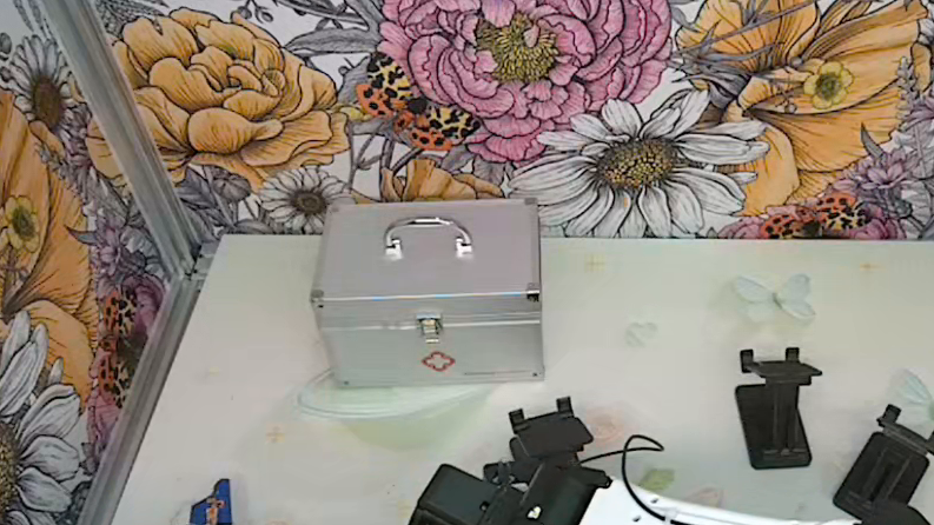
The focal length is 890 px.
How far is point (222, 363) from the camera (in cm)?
112.2
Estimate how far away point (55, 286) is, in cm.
97.8
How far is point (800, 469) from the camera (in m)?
1.024
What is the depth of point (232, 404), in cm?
108.2
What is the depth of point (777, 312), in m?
1.180
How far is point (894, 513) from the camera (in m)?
0.523
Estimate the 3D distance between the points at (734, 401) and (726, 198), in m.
0.304
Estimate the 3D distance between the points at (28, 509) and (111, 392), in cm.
20.5
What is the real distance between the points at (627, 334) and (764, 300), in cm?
19.5
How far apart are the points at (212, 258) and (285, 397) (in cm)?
28.9
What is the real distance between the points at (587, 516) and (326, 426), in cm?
55.1
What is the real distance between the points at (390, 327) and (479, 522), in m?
0.399
